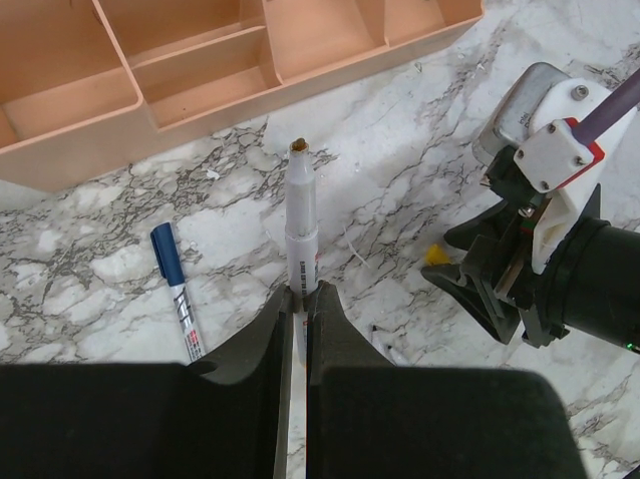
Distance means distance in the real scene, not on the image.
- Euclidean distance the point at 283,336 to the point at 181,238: 7.6 in
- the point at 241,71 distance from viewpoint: 10.6 in
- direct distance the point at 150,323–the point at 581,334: 14.2 in
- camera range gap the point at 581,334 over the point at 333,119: 2.0 in
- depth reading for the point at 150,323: 10.4 in
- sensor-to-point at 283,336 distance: 3.9 in
